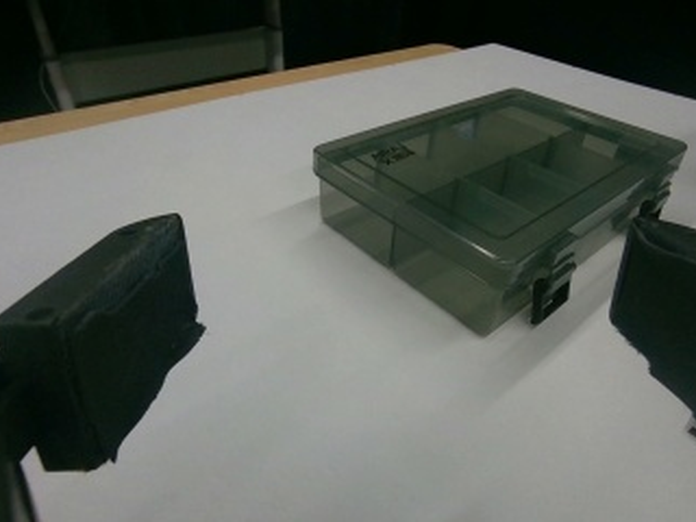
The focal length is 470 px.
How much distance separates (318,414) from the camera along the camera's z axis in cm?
18.5

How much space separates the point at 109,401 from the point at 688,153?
47.7cm

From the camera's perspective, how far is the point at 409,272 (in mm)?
241

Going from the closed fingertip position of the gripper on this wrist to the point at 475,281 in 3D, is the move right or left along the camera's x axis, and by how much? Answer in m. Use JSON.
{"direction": "right", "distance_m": 0.046}

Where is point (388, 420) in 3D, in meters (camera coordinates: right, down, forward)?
(0.016, 0.062, 0.182)

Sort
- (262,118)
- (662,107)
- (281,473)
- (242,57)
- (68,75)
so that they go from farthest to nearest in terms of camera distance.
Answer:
(242,57) → (68,75) → (662,107) → (262,118) → (281,473)

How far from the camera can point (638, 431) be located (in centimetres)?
17.9

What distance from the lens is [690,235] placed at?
73mm

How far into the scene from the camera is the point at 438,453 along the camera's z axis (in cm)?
17.1

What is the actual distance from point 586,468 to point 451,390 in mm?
56

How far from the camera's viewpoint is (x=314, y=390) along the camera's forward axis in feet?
0.63

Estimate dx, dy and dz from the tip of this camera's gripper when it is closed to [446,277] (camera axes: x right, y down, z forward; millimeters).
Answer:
(36, 12, 113)

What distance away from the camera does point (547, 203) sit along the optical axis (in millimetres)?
269

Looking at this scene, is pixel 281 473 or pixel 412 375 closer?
pixel 281 473

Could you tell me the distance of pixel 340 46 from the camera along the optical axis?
175.6 centimetres

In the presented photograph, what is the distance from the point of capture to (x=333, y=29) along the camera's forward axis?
68.05 inches

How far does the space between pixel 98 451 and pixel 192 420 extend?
122 mm

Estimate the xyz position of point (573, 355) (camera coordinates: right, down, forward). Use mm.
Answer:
(103, 43, 210)

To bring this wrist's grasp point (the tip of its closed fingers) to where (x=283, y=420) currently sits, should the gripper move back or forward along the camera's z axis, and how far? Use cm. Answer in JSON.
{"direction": "forward", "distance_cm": 7.5}

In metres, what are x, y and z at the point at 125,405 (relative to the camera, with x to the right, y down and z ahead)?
(-0.033, 0.022, 0.072)

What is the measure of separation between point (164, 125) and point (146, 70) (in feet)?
4.81

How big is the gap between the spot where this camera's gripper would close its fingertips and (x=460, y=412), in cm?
10.7

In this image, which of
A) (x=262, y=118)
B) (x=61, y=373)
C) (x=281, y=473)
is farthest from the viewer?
(x=262, y=118)

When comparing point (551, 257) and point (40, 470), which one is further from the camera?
point (551, 257)

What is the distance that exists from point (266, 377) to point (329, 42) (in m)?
1.79

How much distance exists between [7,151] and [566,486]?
0.41 meters
